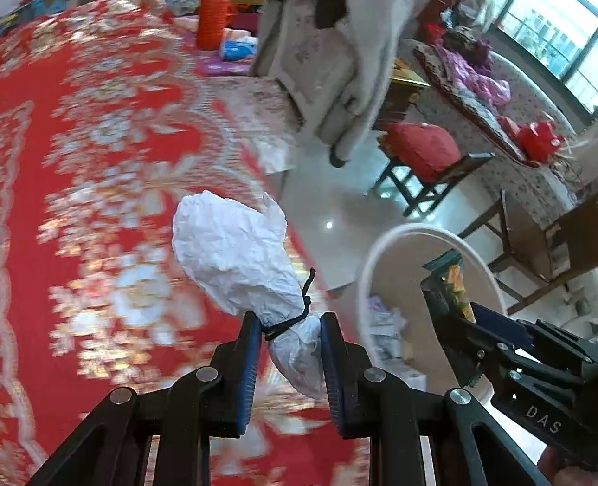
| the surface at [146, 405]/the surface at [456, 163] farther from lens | The surface at [456, 163] |
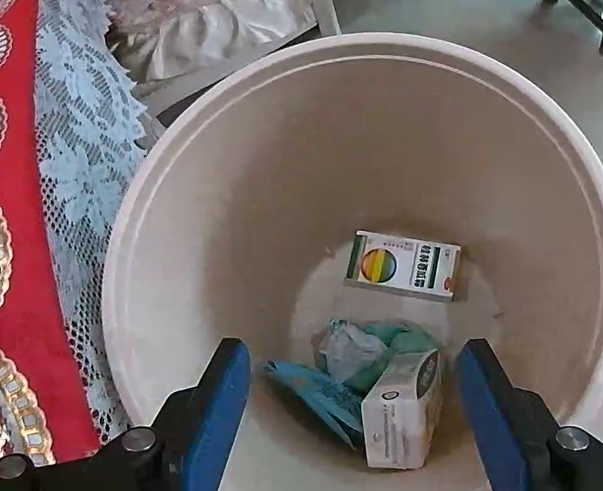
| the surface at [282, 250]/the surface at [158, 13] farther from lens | The surface at [158, 13] |
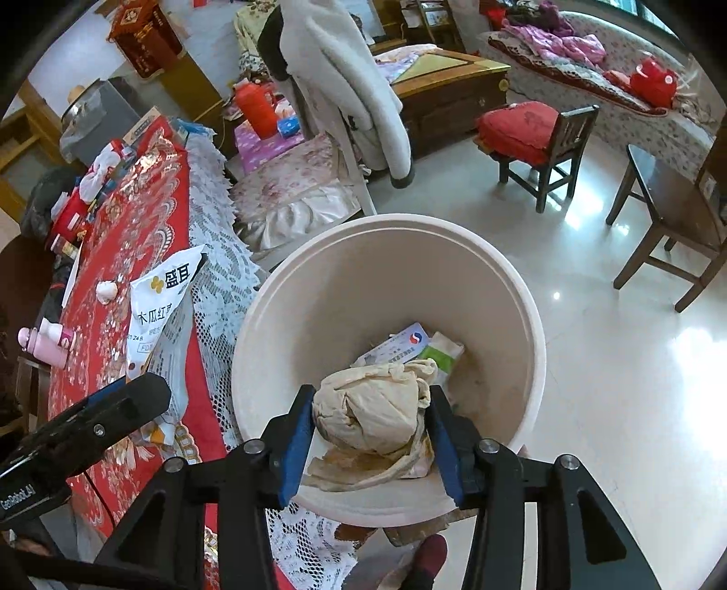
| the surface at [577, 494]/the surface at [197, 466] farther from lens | The surface at [197, 466] |
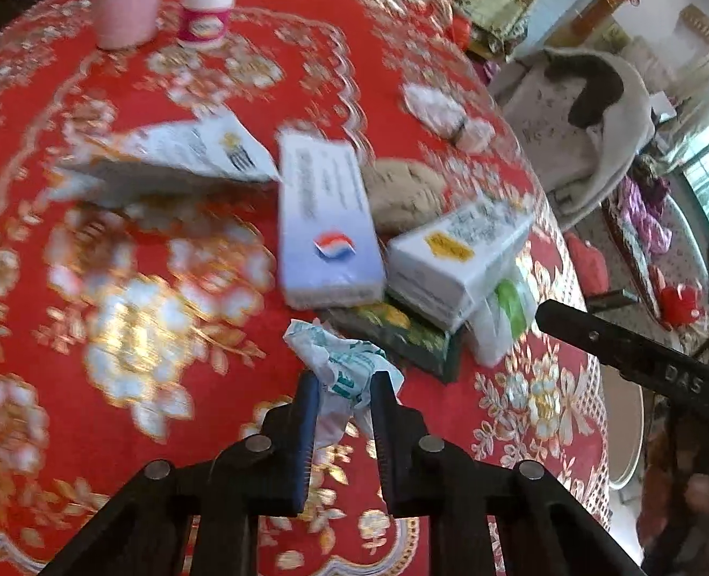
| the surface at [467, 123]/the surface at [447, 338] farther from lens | The surface at [467, 123] |
